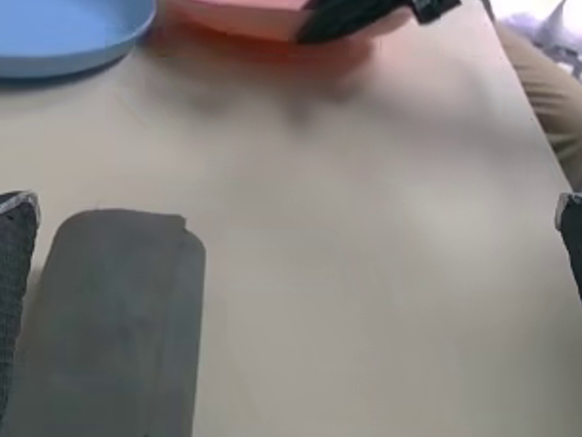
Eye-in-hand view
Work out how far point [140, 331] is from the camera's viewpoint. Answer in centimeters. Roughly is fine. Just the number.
25

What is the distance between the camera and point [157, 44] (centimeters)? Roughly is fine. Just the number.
50

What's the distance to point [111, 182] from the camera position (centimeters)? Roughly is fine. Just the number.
37

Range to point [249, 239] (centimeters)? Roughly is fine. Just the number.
35

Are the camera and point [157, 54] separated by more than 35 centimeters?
Yes

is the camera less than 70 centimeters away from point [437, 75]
Yes

